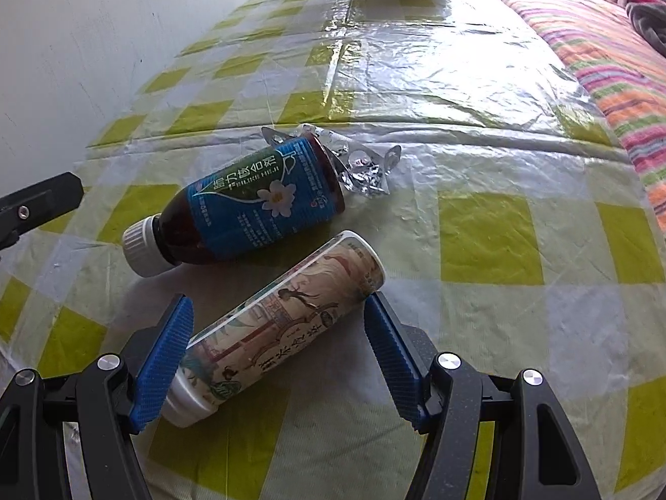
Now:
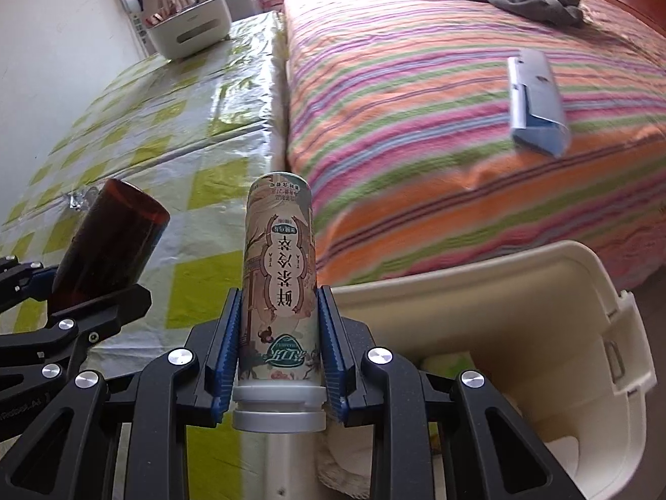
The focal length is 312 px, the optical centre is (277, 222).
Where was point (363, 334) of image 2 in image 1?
on the gripper
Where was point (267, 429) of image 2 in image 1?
moved
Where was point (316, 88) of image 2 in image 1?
[627, 121]
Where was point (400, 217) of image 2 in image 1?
out of view
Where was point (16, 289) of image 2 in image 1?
moved
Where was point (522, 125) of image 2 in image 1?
out of view
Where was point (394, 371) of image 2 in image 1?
on the gripper
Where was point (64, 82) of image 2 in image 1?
out of view
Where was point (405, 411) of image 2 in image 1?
on the gripper
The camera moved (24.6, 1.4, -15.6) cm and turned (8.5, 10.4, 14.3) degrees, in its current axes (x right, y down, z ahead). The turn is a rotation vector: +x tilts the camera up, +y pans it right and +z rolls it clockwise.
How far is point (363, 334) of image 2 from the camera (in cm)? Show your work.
In image 1: it moves with the camera, so can't triangulate
Depth ≈ 9.1 cm
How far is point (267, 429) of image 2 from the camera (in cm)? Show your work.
In image 1: it moved, so can't triangulate
Depth ≈ 7.9 cm
